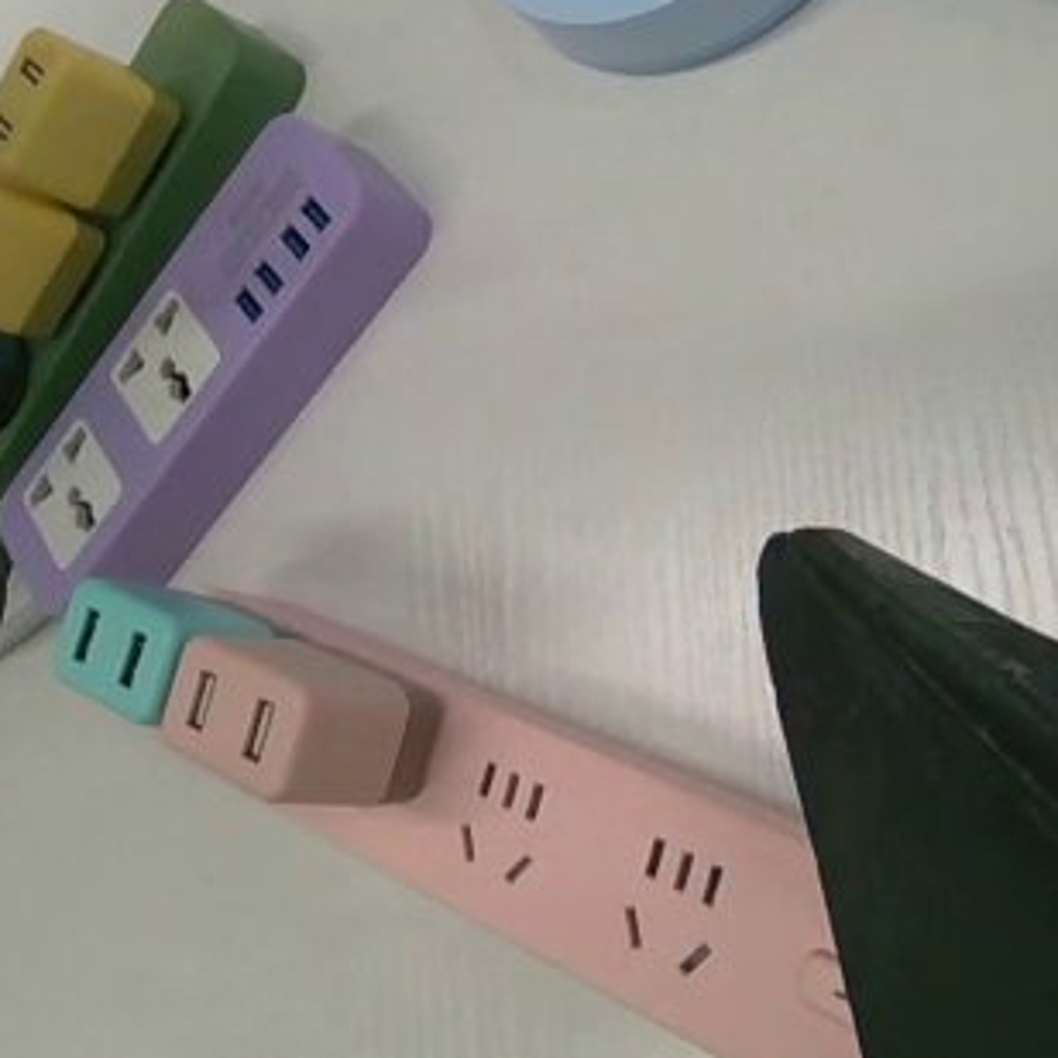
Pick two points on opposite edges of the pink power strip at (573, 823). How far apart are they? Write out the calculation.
True size ≈ 4.5 cm
Edges: (510, 936), (616, 748)
Apparent size = √((616 − 510)² + (936 − 748)²) = 216 px
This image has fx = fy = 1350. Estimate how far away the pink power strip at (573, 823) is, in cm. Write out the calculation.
Depth = focal length × true size / apparent size = 1350 × 4.5 / 216 = 28.1 cm
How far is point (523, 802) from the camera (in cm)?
28.2
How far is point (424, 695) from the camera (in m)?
0.30
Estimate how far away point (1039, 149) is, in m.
0.27
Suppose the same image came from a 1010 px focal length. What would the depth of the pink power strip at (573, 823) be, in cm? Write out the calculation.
Depth = focal length × true size / apparent size = 1010 × 4.5 / 216 = 21.0 cm
